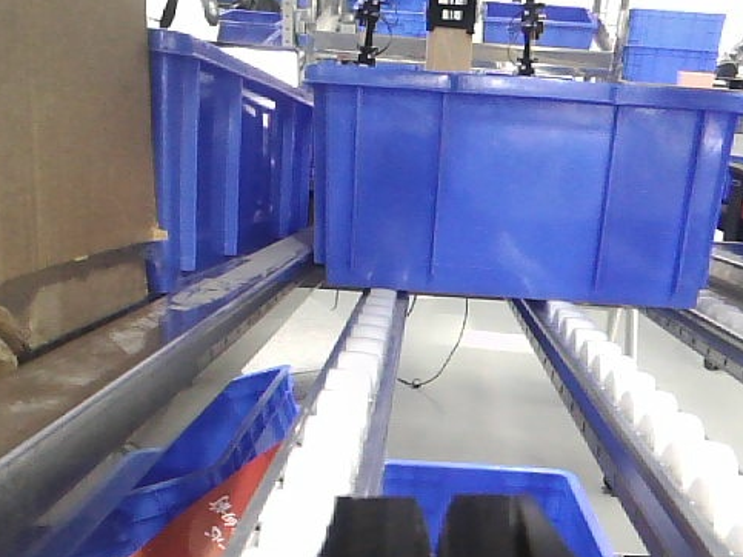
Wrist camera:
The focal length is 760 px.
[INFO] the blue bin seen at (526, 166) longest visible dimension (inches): 13
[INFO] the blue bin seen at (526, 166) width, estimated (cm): 19
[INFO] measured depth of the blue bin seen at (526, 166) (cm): 61
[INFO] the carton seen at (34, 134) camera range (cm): 34
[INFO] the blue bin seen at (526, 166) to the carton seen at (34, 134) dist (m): 0.38
